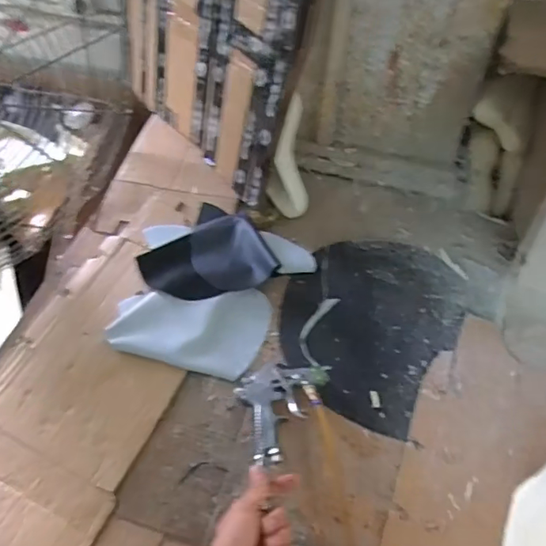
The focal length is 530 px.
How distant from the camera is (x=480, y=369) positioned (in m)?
0.815

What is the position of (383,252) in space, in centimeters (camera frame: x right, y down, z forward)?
(19.7, -3.6, 93.9)

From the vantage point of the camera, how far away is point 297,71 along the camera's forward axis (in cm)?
81.6

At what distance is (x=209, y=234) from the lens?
3.005 feet

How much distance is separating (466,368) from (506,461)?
0.146m

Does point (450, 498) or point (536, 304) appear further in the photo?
point (536, 304)

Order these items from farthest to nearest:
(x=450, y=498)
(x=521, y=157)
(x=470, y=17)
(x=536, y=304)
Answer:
(x=521, y=157), (x=536, y=304), (x=470, y=17), (x=450, y=498)

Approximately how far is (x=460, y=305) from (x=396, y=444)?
0.899 feet

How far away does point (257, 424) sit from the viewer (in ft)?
2.308

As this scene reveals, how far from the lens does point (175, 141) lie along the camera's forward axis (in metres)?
1.092

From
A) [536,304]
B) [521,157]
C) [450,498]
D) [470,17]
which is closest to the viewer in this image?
[450,498]

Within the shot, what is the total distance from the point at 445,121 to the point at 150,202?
0.551 m

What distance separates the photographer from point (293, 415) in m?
0.728

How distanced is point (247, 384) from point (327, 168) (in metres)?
0.496

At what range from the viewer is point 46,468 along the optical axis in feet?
2.355

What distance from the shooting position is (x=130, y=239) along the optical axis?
3.085 feet

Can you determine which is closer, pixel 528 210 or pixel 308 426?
pixel 308 426

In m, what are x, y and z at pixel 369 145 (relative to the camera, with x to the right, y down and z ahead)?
(0.183, -0.244, 1.003)

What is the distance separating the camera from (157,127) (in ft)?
3.722

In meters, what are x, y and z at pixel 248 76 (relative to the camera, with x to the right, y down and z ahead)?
(-0.042, -0.329, 0.880)

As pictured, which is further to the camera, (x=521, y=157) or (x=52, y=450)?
(x=521, y=157)

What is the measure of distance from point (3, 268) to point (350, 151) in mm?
723

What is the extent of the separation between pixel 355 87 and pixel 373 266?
34.8 cm
